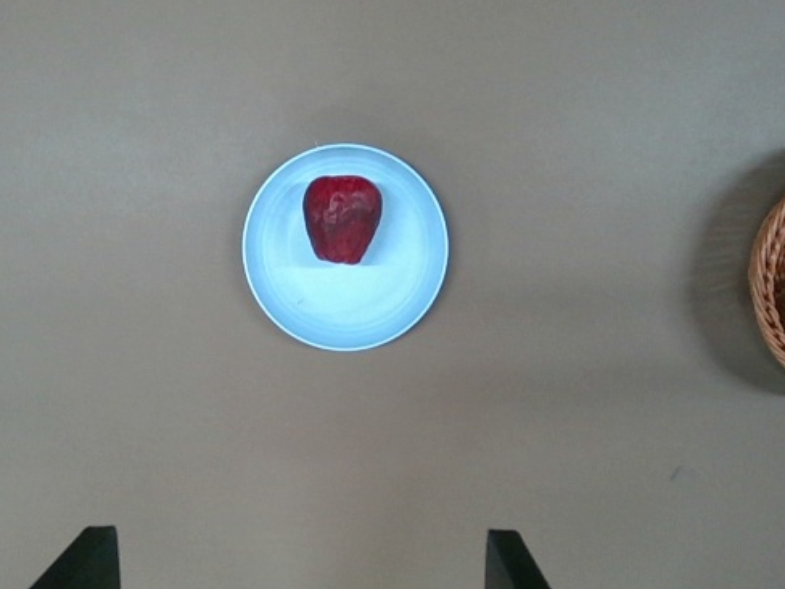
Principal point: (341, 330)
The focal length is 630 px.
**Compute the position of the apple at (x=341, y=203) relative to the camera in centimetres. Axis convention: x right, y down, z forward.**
(0.0, -11.2, 55.1)

